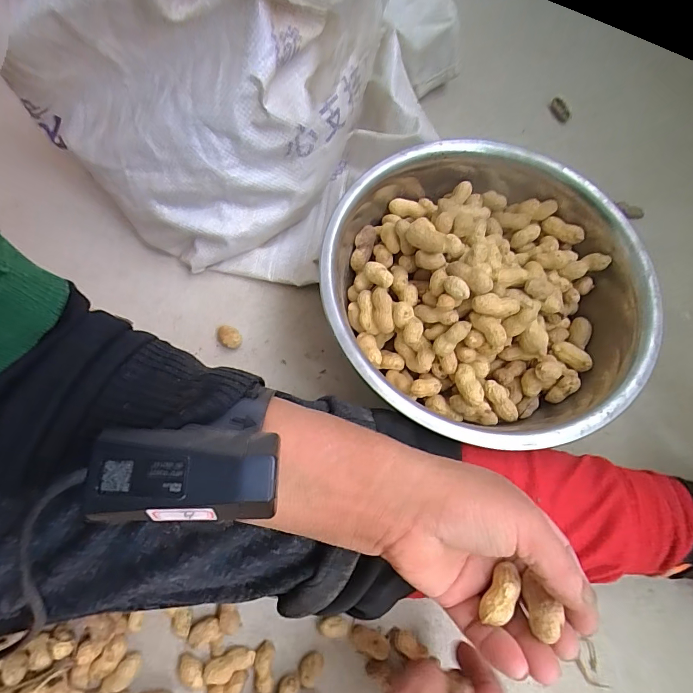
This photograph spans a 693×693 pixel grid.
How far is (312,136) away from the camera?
1.128 feet

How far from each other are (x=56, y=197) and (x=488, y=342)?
50.4 cm

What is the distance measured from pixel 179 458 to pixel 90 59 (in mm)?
318

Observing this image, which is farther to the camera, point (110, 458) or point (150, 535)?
point (150, 535)

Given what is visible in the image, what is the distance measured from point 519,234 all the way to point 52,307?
0.361 m

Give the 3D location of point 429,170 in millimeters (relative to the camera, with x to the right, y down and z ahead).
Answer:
(81, -171, 387)

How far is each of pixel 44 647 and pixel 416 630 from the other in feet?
0.870

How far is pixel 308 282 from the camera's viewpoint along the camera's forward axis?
0.392 m

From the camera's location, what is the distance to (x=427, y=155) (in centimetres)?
36.9

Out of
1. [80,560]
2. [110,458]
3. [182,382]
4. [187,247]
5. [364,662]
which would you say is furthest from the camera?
[187,247]

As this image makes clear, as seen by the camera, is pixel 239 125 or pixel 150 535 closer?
pixel 150 535

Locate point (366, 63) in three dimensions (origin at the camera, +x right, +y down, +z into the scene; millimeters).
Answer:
(21, -293, 412)

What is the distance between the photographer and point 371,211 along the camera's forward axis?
38.0 cm

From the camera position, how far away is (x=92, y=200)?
0.421m

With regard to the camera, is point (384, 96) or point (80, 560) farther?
point (384, 96)

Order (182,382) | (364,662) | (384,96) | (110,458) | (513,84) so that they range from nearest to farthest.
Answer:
(110,458)
(182,382)
(364,662)
(384,96)
(513,84)

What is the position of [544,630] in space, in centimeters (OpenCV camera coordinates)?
(9.5, 13.7, 19.1)

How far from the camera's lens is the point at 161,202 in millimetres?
346

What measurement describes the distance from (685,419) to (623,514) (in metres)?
0.183

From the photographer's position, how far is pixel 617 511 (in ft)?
0.884

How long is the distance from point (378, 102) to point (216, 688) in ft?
1.835

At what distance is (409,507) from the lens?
185mm

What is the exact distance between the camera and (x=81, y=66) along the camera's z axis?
0.297 m
